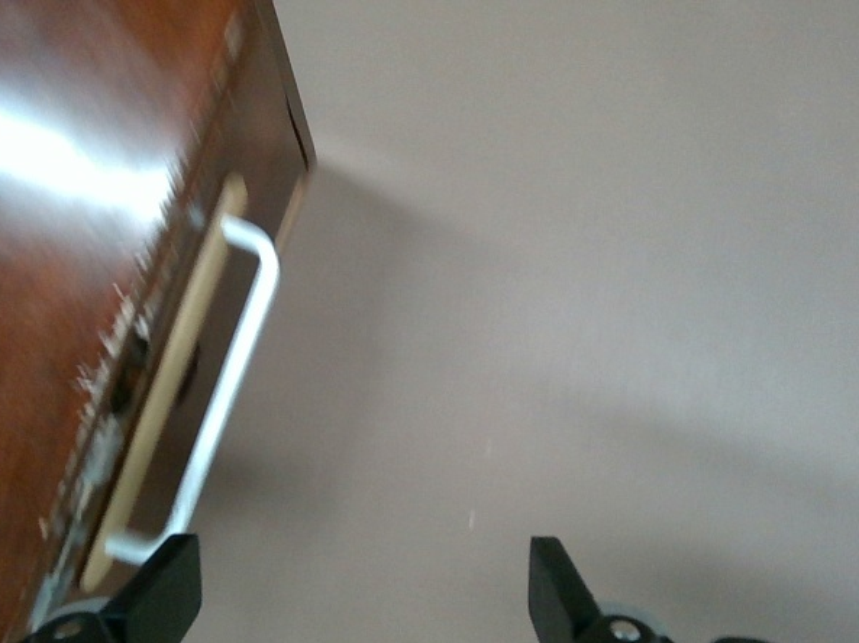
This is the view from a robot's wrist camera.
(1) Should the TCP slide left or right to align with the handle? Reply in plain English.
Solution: Pretty sure it's left.
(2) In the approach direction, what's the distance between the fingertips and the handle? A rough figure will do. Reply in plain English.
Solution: 10 cm more.
